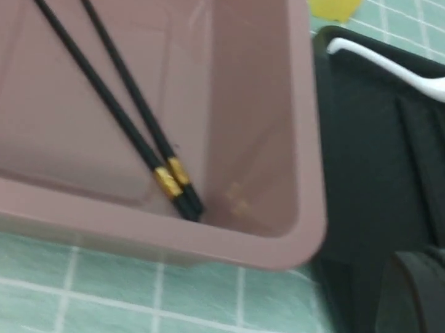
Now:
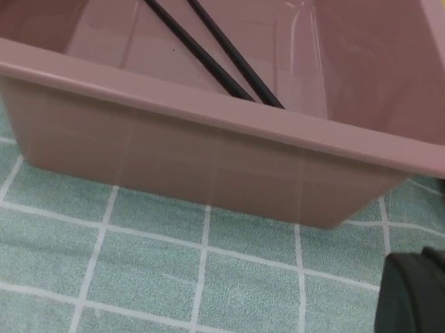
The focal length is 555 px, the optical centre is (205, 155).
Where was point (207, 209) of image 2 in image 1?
[74, 249]
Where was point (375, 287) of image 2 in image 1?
[223, 326]
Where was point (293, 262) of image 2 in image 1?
[151, 303]
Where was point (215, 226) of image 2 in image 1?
[80, 268]
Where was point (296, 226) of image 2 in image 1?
[159, 265]
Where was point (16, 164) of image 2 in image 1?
out of view
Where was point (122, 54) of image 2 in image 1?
[6, 67]
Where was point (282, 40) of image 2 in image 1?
[177, 49]
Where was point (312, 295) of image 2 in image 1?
out of view
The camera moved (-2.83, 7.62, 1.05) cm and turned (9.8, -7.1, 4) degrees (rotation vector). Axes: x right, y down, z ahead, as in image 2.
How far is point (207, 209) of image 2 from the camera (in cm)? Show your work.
In image 1: (74, 249)
Lens distortion: small
Corrected for the turn = (74, 249) rotated by (-9.8, 7.1, -4) degrees = (151, 354)
Shift in y = 354 - 209 = 145 px
Pixels from centre = 354 - 155 = 199 px
Depth = (focal length * move down - pixels from centre * move ahead) / shift = (555 * 7.62 - 199 * 1.05) / 145 = (4229.1 - 208.95) / 145 = 4020.15 / 145 = 27.7 cm
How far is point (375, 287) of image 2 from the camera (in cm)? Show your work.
In image 1: (223, 326)
Lens distortion: small
Corrected for the turn = (223, 326) rotated by (-9.8, 7.1, -4) degrees = (313, 436)
Shift in y = 436 - 287 = 149 px
Pixels from centre = 436 - 155 = 281 px
Depth = (focal length * move down - pixels from centre * move ahead) / shift = (555 * 7.62 - 281 * 1.05) / 149 = (4229.1 - 295.05) / 149 = 3934.05 / 149 = 26.4 cm
